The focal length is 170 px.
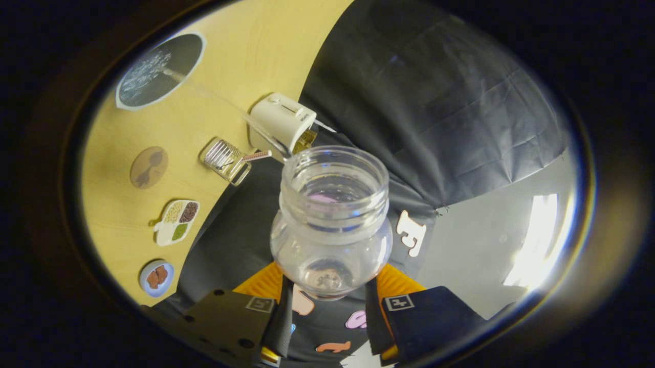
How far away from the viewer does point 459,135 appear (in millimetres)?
694

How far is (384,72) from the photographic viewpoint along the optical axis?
1.954 feet

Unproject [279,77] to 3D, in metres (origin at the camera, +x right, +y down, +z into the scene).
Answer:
(-0.153, -0.373, 0.361)

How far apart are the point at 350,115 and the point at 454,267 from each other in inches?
58.53

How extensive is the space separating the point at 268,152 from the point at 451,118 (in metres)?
0.897

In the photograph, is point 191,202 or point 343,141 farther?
point 343,141

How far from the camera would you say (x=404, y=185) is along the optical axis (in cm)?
111.6

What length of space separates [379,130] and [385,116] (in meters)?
0.111

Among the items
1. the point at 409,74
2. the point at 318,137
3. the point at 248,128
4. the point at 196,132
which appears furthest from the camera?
the point at 318,137

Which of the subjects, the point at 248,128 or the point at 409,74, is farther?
the point at 409,74

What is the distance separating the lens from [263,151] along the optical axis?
511 mm

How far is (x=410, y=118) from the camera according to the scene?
759 millimetres

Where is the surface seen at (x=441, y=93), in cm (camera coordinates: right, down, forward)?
(54.2, -55.2, 56.2)

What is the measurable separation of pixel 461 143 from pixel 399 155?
0.417 meters

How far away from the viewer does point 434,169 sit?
3.081 feet

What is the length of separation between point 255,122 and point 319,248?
44.3 centimetres

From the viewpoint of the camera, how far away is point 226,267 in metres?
0.539

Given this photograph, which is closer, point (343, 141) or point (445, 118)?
point (445, 118)

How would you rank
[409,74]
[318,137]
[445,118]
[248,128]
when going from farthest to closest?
[318,137] → [445,118] → [409,74] → [248,128]

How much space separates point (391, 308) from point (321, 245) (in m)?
0.056

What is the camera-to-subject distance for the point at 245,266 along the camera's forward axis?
0.580 meters

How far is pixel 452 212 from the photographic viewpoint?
1102 mm

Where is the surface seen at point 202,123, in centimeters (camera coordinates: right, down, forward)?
(-25.4, -15.1, 23.0)
